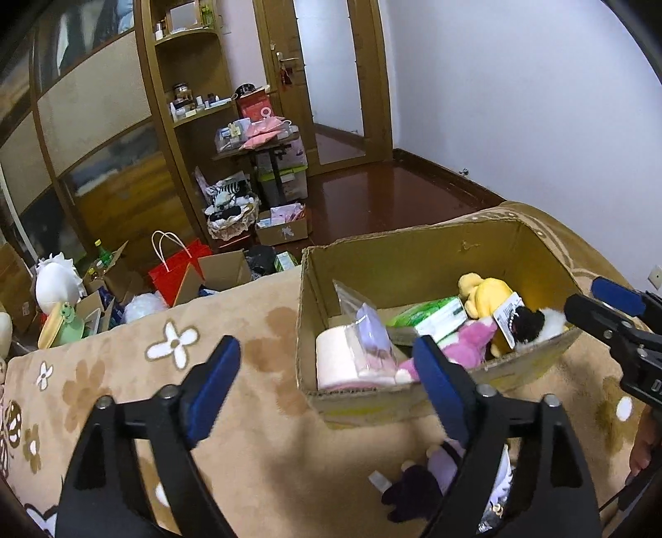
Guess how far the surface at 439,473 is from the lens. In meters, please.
0.136 meters.
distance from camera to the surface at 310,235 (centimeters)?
127.1 centimeters.
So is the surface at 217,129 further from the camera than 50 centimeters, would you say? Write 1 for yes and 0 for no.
1
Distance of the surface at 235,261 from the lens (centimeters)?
74.3 centimeters.
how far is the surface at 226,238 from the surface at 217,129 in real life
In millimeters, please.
590 millimeters.
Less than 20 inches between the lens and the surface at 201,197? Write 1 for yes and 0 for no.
0
